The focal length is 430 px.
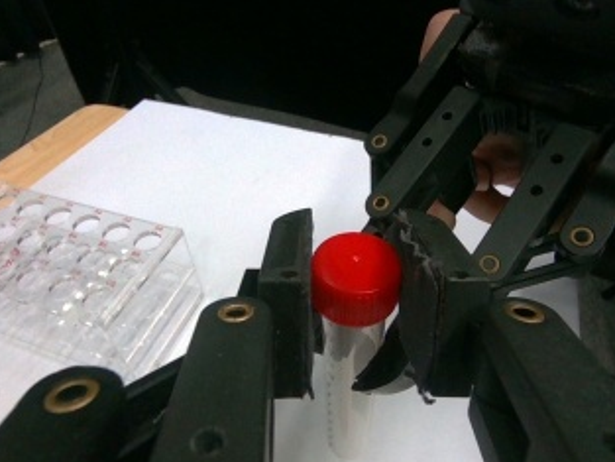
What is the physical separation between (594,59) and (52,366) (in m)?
0.33

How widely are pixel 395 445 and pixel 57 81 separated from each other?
223.3 centimetres

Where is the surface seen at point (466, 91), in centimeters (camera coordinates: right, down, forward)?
(5.2, -4.6, 13.8)

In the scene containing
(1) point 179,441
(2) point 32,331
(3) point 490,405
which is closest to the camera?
(1) point 179,441

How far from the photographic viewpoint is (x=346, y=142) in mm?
464

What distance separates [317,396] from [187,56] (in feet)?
4.28

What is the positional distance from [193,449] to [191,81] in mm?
1516

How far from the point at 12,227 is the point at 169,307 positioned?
0.12m

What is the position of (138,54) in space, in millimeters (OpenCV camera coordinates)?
(-549, -575, 1383)

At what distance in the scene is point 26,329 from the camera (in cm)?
30.1

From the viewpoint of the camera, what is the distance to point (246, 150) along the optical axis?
0.46 metres

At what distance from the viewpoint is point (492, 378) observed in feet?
0.23

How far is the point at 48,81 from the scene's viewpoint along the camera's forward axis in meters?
1.95

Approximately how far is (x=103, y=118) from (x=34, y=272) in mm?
352

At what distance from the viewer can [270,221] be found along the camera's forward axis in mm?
382

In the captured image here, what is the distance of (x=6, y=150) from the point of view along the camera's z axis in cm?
155.9

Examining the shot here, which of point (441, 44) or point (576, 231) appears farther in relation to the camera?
point (441, 44)

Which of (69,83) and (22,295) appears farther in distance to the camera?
(69,83)

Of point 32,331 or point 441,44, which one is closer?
point 441,44

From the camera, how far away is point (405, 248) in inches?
3.88

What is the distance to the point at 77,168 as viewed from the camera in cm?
44.4

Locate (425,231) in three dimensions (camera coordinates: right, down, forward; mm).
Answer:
(26, 0, 93)

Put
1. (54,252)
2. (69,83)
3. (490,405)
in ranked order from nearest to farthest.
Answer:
1. (490,405)
2. (54,252)
3. (69,83)
